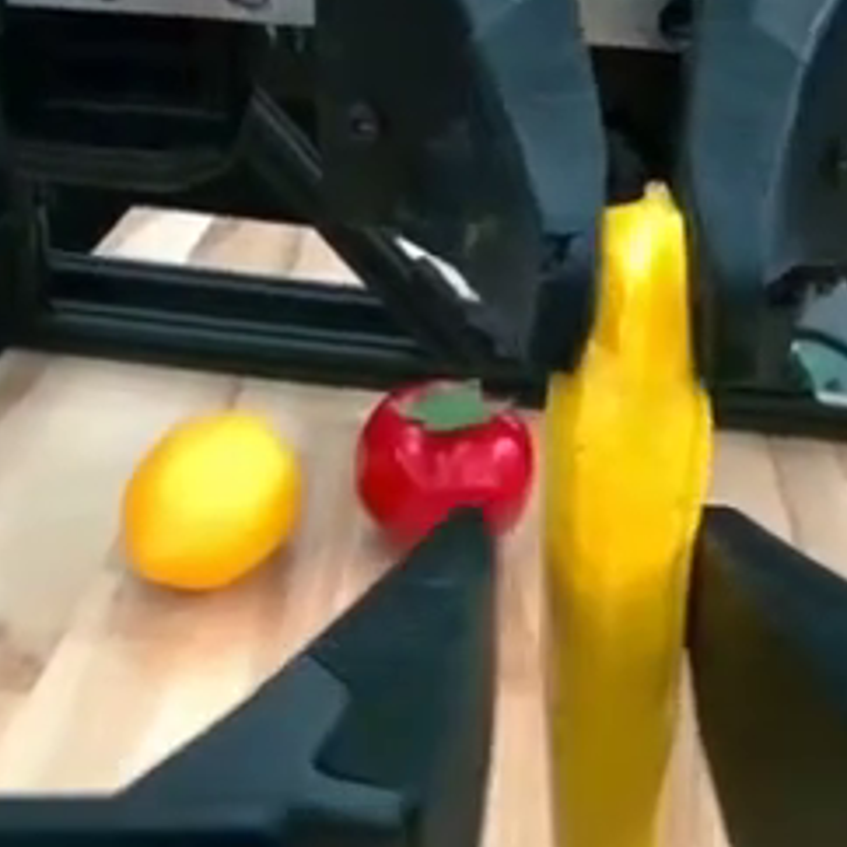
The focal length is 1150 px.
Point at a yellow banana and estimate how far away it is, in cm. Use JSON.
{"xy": [614, 586], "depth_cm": 10.1}
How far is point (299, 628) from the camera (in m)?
0.411
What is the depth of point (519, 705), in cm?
39.1
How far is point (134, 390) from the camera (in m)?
0.537
